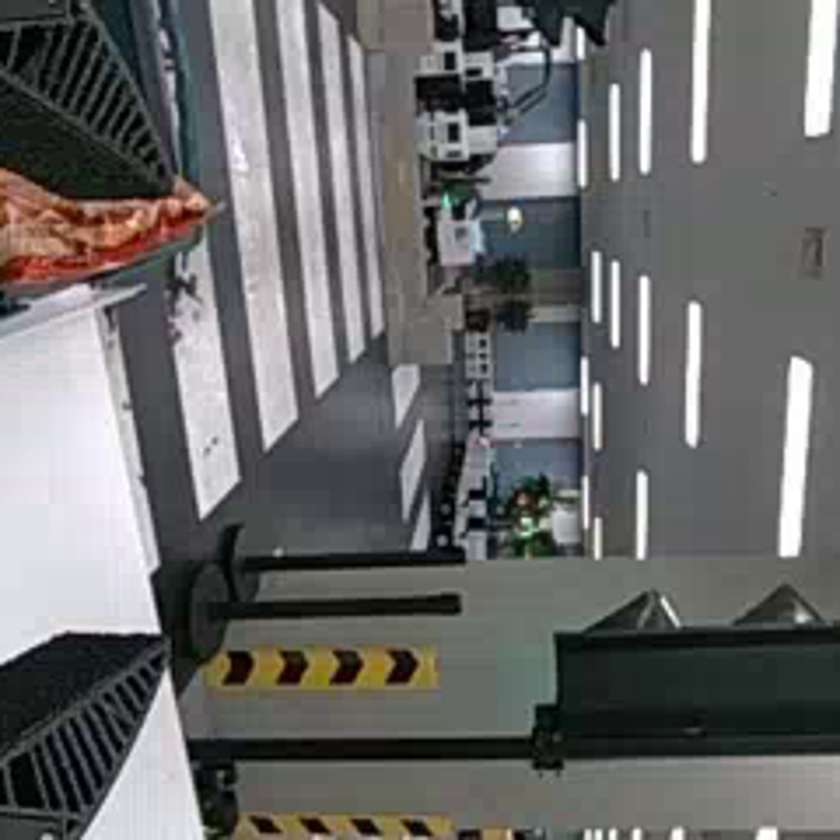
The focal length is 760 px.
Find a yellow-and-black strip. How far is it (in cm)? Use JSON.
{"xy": [267, 670], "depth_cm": 257.3}
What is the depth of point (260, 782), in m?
2.686
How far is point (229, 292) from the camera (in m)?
2.965
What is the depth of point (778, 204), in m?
4.459
